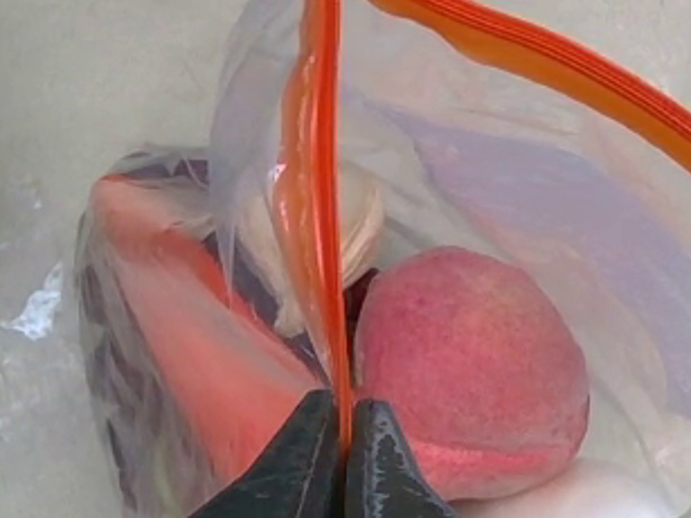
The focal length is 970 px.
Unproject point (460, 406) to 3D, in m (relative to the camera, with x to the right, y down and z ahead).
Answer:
(0.031, 0.040, 0.261)

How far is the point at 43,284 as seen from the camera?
1.216 feet

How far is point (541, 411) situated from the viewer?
0.867ft

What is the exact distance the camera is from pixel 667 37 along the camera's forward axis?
0.396 meters

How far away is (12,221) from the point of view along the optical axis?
1.215 feet

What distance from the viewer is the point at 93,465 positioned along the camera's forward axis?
14.51 inches

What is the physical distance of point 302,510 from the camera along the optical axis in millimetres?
97

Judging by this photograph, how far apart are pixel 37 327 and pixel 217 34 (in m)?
0.131

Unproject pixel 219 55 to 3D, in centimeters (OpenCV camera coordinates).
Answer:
(-4.8, -7.9, 37.9)

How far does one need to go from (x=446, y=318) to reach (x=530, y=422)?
0.036m

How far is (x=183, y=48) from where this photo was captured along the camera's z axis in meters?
0.379

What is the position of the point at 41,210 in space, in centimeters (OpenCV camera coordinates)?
(-11.4, -1.8, 37.1)

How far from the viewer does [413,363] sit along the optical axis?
0.865ft

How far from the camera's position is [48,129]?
1.224 feet
